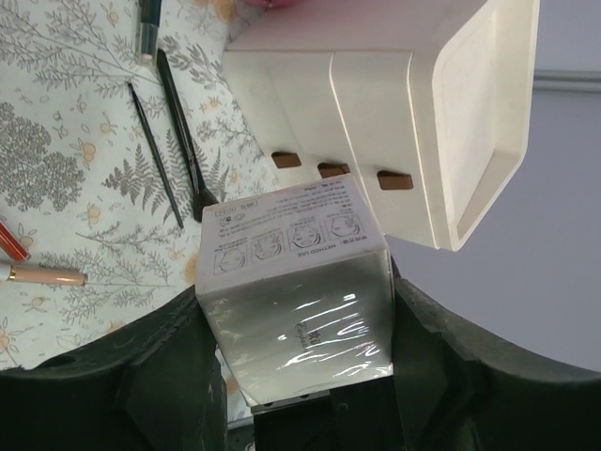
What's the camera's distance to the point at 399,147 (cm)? 39.4 centimeters or so.
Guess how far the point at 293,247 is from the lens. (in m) About 0.114 meters from the camera.
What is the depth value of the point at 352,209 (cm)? That's 12.4 centimeters.
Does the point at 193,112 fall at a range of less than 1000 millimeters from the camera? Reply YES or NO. YES.
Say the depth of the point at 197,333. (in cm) 9.8 centimeters.
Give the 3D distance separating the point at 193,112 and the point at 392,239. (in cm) That's roughly 53.5 centimeters.
